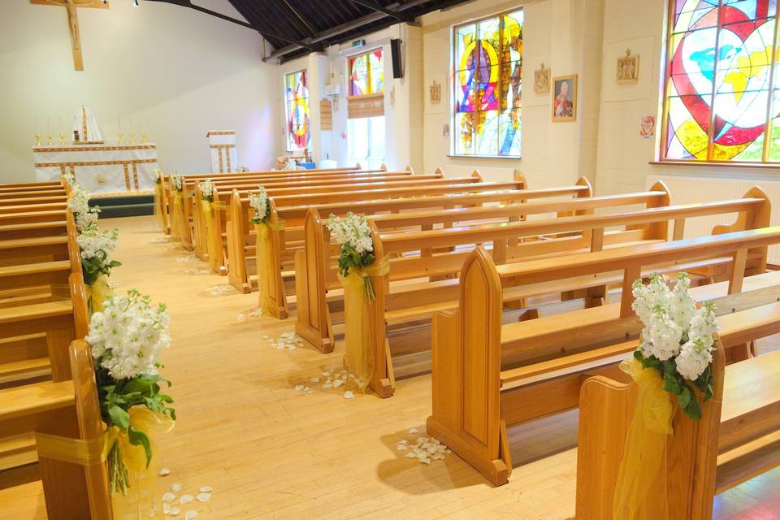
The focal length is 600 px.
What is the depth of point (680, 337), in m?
1.537
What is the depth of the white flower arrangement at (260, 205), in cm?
473.8
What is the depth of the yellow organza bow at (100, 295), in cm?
346.7
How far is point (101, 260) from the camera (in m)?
3.404
